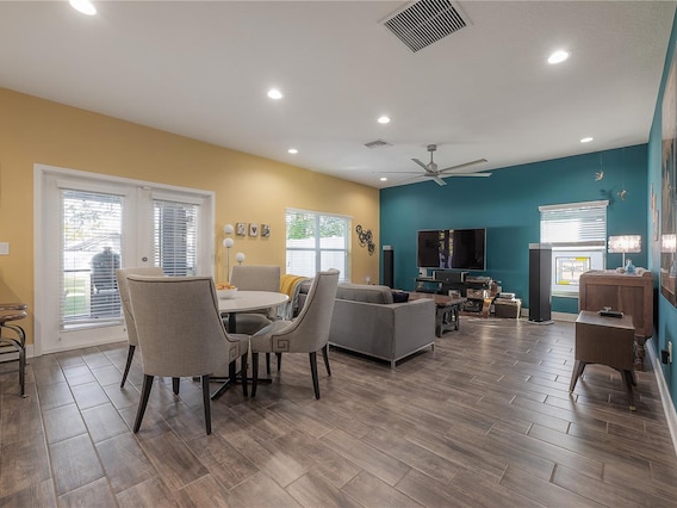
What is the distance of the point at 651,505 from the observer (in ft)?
4.40

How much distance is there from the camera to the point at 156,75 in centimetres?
298

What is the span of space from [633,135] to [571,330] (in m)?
2.87

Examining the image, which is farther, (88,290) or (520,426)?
(88,290)

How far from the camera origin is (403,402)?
2.32 metres

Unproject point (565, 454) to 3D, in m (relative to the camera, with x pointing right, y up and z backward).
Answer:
(1.27, -1.12, -1.69)

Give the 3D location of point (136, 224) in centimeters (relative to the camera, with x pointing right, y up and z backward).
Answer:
(-265, 38, -418)

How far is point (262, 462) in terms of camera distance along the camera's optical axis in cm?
167

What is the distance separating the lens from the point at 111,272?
401 cm

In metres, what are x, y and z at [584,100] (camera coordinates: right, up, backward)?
(2.66, 1.65, -3.27)

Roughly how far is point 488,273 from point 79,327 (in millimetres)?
6511

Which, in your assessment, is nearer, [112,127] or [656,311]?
[656,311]

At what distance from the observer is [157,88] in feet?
10.6

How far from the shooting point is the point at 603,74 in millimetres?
2788

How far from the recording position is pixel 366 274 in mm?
7606

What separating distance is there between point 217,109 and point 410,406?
12.0ft

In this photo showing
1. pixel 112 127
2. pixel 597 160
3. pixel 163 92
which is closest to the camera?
pixel 163 92

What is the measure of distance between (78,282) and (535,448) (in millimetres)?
4734

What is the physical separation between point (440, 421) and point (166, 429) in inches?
69.3

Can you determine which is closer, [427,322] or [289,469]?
[289,469]

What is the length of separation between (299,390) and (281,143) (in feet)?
11.8

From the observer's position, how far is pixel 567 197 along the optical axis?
519cm

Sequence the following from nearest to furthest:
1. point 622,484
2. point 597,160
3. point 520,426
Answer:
point 622,484 → point 520,426 → point 597,160
